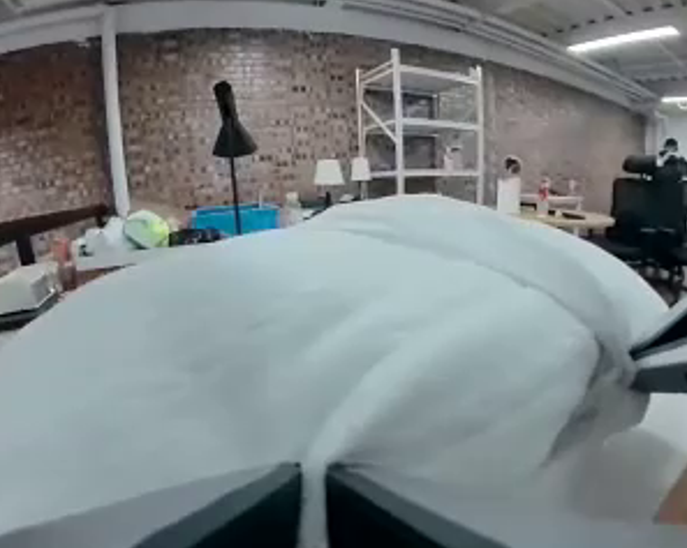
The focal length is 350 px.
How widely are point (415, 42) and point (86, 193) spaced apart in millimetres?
3380

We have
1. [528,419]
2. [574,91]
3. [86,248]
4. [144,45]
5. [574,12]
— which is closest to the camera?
[528,419]

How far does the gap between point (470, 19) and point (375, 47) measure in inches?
40.08

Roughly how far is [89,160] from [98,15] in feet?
3.85

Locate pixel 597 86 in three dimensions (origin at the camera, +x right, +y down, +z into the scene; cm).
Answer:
(401.2, -292.5, 460.1)

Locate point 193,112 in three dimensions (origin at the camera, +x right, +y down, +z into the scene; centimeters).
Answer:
(-119.8, -134.8, 257.6)

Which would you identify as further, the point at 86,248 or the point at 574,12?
the point at 574,12

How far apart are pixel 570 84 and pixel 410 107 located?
289.8cm

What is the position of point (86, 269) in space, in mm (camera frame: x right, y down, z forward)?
(-576, -17, 668)

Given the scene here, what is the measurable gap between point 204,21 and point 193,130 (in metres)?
0.94

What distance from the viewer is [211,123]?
8.729ft

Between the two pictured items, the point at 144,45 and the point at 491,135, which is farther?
the point at 491,135

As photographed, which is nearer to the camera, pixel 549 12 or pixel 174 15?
pixel 174 15

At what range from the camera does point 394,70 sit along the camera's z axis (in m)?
2.55

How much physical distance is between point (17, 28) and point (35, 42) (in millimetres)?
191

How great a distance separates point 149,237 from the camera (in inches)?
29.87

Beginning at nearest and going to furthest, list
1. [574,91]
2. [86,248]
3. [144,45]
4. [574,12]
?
[86,248] < [144,45] < [574,12] < [574,91]

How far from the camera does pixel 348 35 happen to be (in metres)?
2.98

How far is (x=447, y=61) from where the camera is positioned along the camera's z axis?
11.378 feet

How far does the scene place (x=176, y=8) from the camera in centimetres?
230.2

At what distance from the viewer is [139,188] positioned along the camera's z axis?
2.52m

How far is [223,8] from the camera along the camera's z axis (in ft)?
8.06

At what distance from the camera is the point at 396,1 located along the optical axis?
8.874 ft
